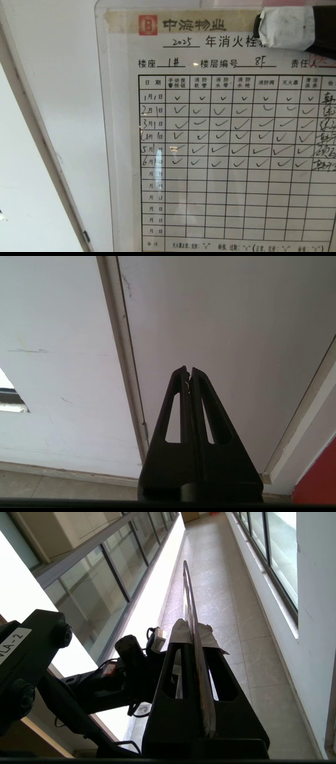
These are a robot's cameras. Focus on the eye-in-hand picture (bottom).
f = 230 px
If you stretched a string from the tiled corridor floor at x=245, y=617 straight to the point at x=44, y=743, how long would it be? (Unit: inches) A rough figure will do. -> 84
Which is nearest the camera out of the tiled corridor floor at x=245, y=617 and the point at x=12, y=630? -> point at x=12, y=630
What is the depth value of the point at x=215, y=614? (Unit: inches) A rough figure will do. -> 110
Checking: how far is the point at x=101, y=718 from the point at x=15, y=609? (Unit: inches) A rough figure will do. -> 32
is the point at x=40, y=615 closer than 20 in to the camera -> Yes.
